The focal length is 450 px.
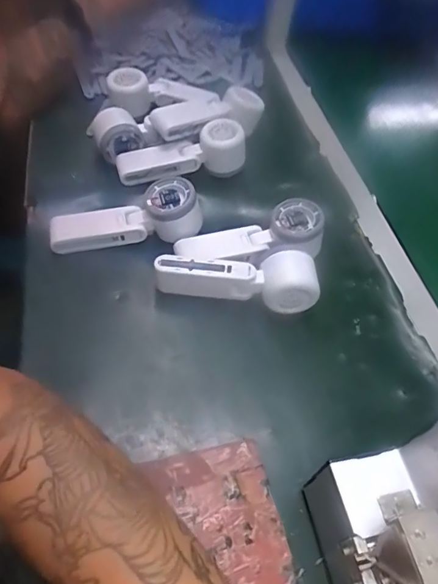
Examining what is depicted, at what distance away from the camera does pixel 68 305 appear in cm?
46.3

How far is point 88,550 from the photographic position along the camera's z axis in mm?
227

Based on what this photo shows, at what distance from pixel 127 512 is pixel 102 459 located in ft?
0.108

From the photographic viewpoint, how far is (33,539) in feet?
0.771

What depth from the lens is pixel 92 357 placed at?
1.417 ft

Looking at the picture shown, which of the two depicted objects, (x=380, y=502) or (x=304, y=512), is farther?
(x=304, y=512)

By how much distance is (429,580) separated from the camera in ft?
0.847

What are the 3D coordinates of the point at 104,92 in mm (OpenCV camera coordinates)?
(-156, -271, 612)

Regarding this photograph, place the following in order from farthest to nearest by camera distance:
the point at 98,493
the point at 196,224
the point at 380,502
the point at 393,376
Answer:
the point at 196,224 > the point at 393,376 > the point at 380,502 > the point at 98,493

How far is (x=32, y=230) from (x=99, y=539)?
1.205 ft

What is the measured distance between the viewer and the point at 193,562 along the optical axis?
0.766 feet

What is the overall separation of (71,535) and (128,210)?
0.343 metres

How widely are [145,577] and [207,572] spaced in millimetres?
33

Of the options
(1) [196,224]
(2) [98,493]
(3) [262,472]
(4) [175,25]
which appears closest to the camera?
(2) [98,493]

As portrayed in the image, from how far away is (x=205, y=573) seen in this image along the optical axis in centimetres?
23.2

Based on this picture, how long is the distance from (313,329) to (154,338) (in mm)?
163

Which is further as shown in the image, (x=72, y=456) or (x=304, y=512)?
(x=304, y=512)

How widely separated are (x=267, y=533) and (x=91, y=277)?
298mm

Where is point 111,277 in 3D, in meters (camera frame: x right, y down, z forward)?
(-0.112, -0.015, 0.470)

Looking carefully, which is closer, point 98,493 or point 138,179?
point 98,493

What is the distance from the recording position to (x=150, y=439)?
15.16 inches

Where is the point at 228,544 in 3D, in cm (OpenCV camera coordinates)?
(0.7, 17.5, 31.0)

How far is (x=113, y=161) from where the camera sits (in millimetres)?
567
